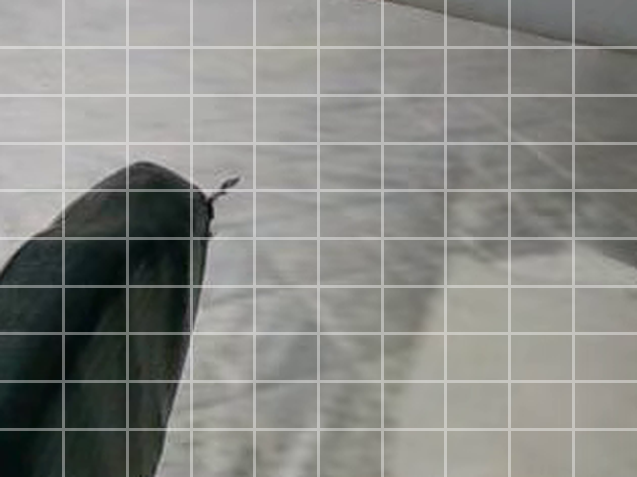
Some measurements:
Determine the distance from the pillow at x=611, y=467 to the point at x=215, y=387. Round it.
roughly 31 cm
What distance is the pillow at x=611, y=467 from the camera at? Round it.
roughly 37 cm
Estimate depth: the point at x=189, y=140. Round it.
roughly 87 cm
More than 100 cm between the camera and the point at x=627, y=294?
nope
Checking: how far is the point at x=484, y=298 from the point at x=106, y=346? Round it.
roughly 51 cm
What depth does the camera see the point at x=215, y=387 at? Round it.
roughly 60 cm
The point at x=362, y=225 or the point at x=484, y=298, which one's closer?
the point at x=484, y=298
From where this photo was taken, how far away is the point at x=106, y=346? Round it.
roughly 7 cm
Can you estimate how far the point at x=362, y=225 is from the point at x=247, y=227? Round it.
roughly 11 cm
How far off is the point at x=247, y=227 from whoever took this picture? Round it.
roughly 76 cm
